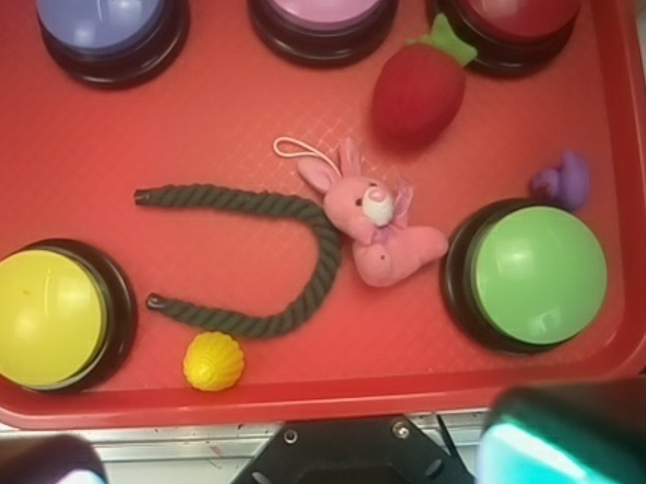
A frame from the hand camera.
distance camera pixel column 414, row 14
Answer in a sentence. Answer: The image puts pixel column 414, row 14 at a depth of 30.3 cm.
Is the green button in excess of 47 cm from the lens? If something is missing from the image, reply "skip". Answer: No.
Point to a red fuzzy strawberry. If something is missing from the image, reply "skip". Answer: column 420, row 92
